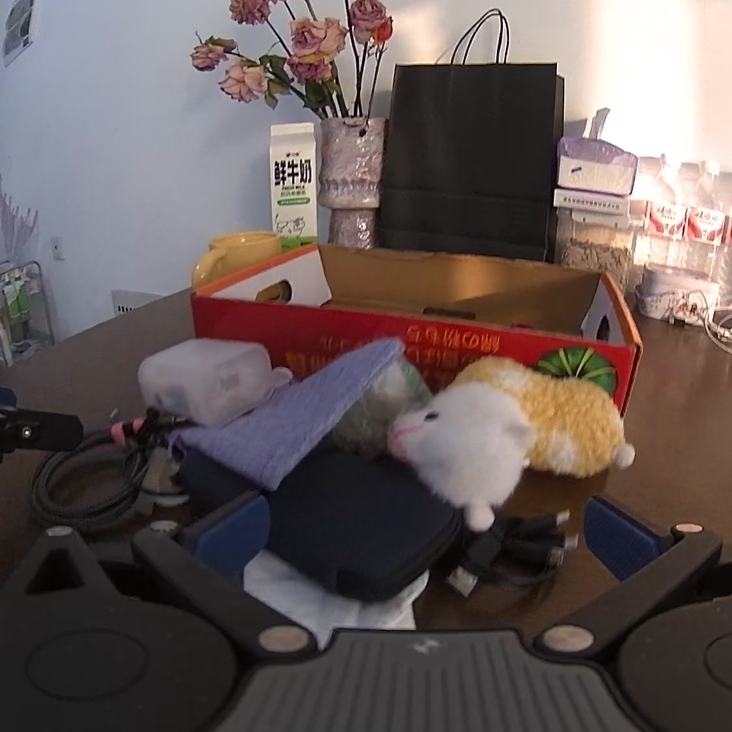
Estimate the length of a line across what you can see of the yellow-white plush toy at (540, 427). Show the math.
Real span ≈ 5.0 cm
Edges: (530, 465), (554, 377)
Span in pixels = √((554 − 530)² + (465 − 377)²) = 91 px
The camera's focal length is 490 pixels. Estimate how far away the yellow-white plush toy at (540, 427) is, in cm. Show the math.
Depth = focal length × real span ÷ span in pixels = 490 × 5.0 ÷ 91 = 26.9 cm
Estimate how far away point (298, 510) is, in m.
0.189
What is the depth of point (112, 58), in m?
0.914
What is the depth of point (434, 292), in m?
0.530
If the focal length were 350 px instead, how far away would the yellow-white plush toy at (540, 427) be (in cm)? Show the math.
Depth = focal length × real span ÷ span in pixels = 350 × 5.0 ÷ 91 = 19.2 cm
